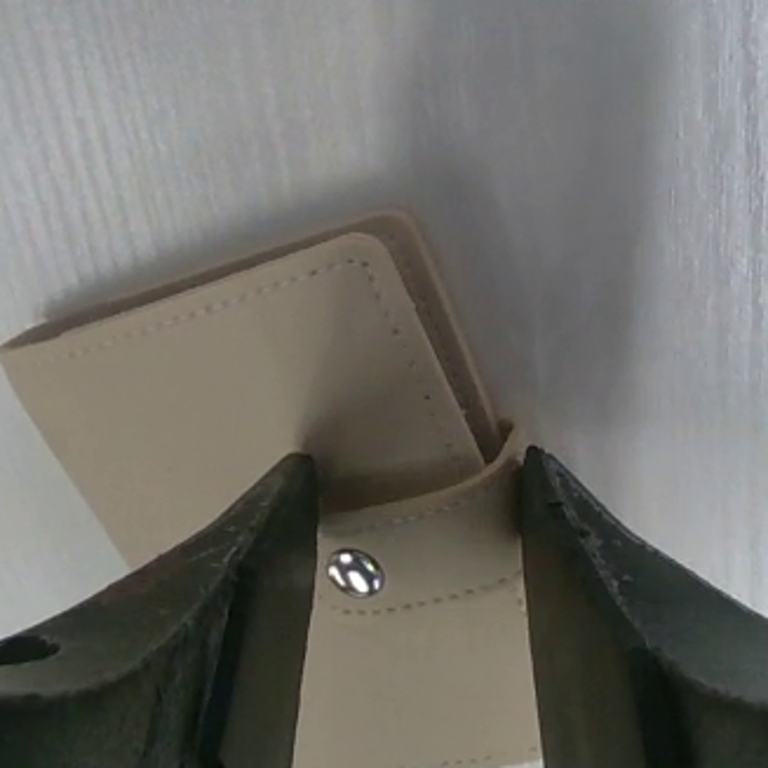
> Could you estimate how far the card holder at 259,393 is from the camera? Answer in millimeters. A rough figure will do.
approximately 149 mm
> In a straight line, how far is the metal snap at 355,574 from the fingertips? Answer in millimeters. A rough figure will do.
approximately 21 mm
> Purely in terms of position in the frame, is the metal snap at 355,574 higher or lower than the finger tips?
lower
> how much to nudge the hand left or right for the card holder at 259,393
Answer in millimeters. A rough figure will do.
left by 26 mm
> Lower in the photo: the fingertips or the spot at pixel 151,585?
the spot at pixel 151,585
